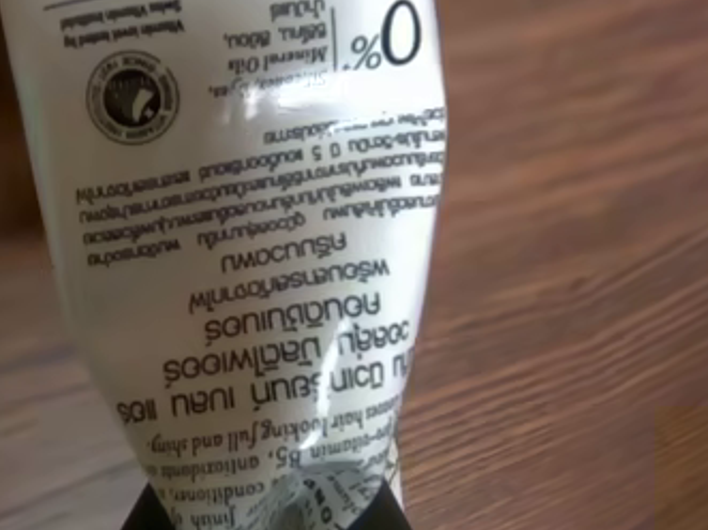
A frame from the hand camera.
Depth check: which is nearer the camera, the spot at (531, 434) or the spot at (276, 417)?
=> The spot at (276, 417)
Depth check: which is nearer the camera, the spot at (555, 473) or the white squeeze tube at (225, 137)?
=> The white squeeze tube at (225, 137)
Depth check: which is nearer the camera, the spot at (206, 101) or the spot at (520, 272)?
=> The spot at (206, 101)
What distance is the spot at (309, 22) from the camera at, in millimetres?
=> 66 mm
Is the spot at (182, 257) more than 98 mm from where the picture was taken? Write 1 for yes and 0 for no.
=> 0
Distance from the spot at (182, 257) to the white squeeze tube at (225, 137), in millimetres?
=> 12 mm
